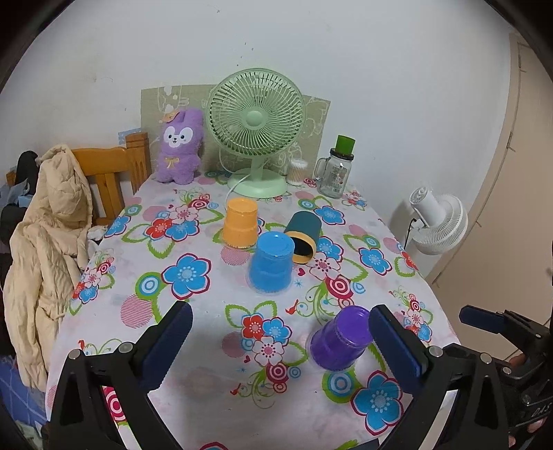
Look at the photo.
Input: If a level laser beam moves downward across the image from its top, which of the white fan seen at (442, 225) or the purple cup seen at (335, 347) does it cross first?
Output: The white fan
Input: Which of the purple cup seen at (335, 347) or the orange cup seen at (241, 221) could the wrist camera touch with a longer straight move?
Output: The orange cup
Input: Which thirds line could the white fan seen at (442, 225) reach without crossing the centre of the frame: left or right?
Output: Right
Input: If a cloth were dragged sideways across the view toward the right, which would be the final one it met, the white fan seen at (442, 225) or the blue cup seen at (271, 263)?
Output: The white fan
Input: If someone pokes the right side of the purple plush toy seen at (183, 133) from the camera's perspective, does it slide closer or farther with respect to the purple cup seen at (335, 347)?
Output: Farther
Input: Sweeping your eyes across the image from right to left, which do you reach first, the orange cup seen at (241, 221) or the purple cup seen at (335, 347)?
Output: The purple cup
